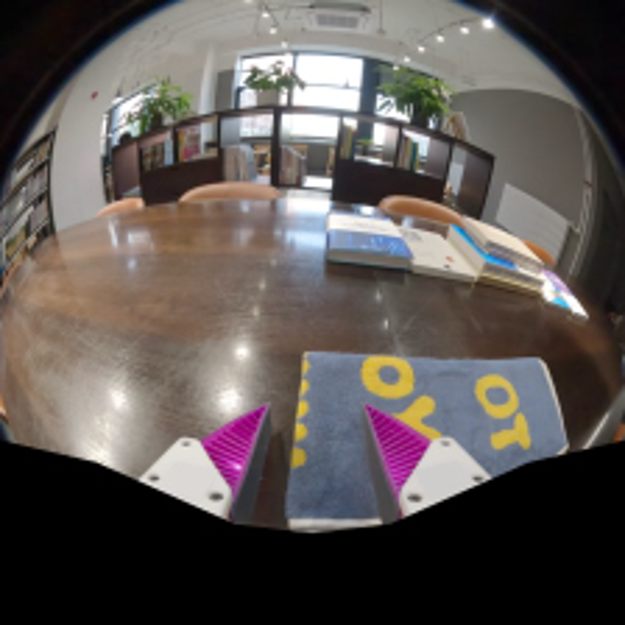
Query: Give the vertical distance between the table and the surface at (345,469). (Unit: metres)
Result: Measured up from the table, the surface at (345,469) is at 0.020 m.
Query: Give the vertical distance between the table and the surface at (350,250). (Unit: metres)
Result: Measured up from the table, the surface at (350,250) is at 0.026 m.
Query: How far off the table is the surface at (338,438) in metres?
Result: Relative to the table, the height of the surface at (338,438) is 0.020 m.
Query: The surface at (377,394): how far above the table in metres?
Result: Relative to the table, the height of the surface at (377,394) is 0.019 m.
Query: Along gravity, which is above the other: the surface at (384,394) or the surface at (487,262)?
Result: The one that's higher is the surface at (487,262).
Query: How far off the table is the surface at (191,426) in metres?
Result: Measured up from the table, the surface at (191,426) is at 0.000 m.
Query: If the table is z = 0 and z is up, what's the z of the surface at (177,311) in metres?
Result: Relative to the table, the height of the surface at (177,311) is 0.000 m.
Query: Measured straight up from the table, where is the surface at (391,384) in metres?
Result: Relative to the table, the height of the surface at (391,384) is 0.019 m.
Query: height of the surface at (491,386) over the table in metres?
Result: The surface at (491,386) is 0.019 m above the table.
